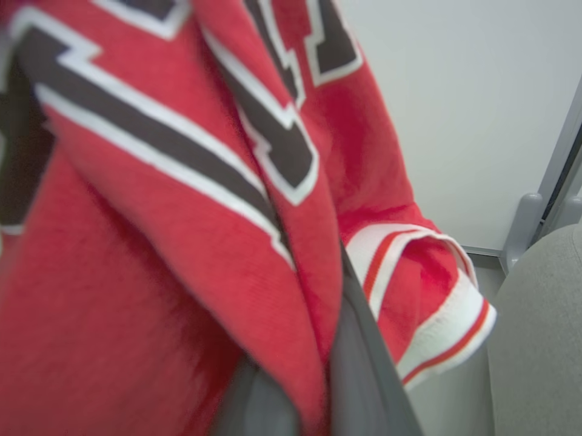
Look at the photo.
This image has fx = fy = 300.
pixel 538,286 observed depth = 32.4cm
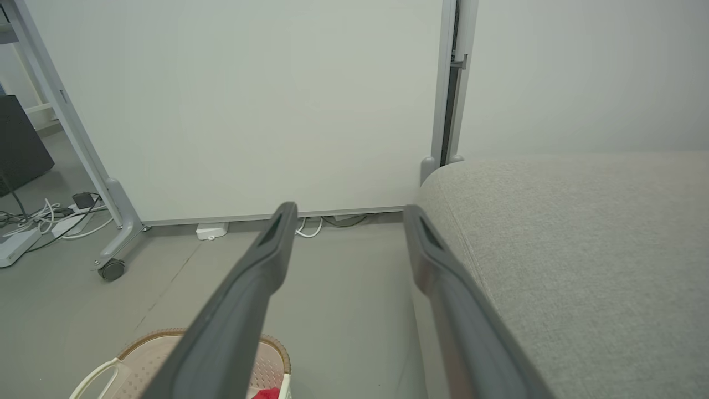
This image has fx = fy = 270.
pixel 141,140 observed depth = 74.0cm
